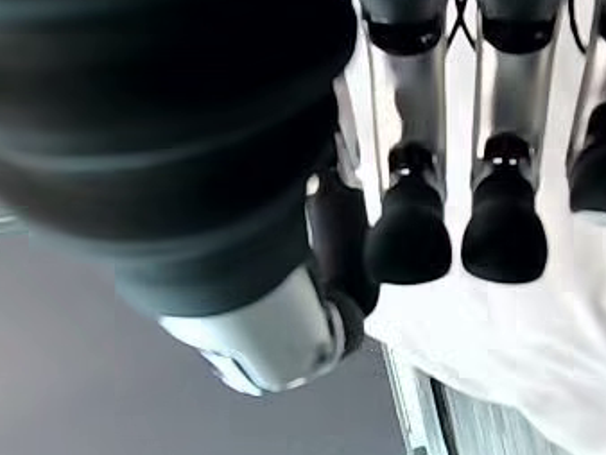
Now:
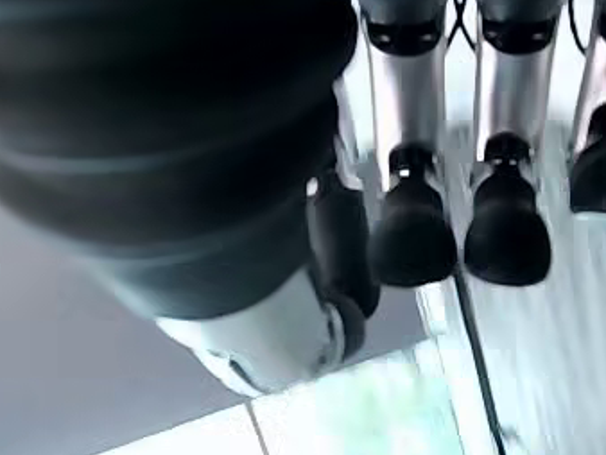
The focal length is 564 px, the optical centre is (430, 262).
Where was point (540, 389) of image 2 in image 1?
out of view
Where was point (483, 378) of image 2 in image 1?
out of view
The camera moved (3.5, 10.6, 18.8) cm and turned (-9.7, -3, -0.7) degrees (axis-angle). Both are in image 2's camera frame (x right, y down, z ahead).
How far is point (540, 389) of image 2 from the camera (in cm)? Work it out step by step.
Match in image 1: out of view, so can't triangulate
Estimated depth ≈ 162.4 cm
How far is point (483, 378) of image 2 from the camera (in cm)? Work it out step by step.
Match in image 1: out of view, so can't triangulate
Estimated depth ≈ 203.0 cm
